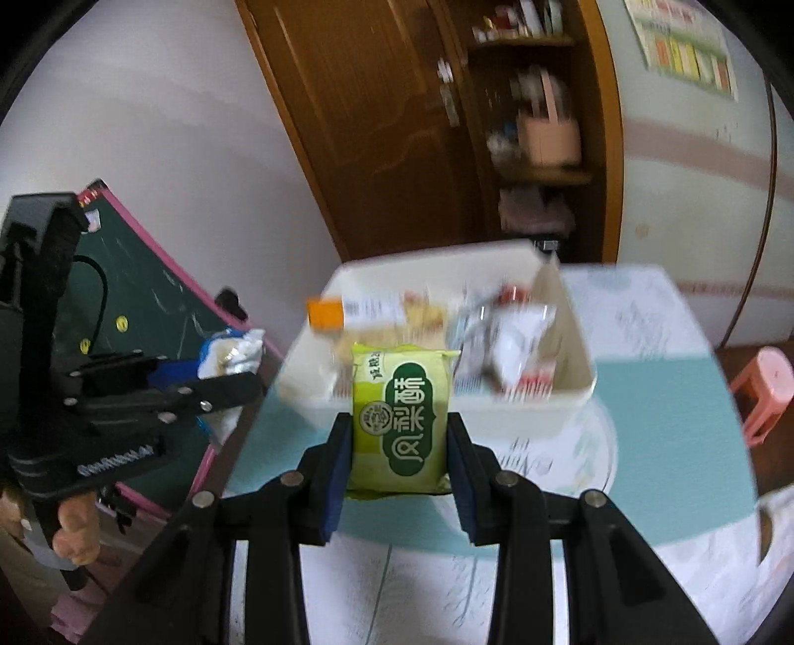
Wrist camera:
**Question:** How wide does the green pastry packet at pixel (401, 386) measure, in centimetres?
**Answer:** 3.5 centimetres

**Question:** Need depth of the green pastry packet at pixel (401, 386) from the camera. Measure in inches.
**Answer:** 4.6 inches

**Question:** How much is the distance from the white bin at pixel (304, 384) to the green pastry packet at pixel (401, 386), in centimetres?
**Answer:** 26.7 centimetres

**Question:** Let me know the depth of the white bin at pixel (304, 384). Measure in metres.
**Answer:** 0.355 metres

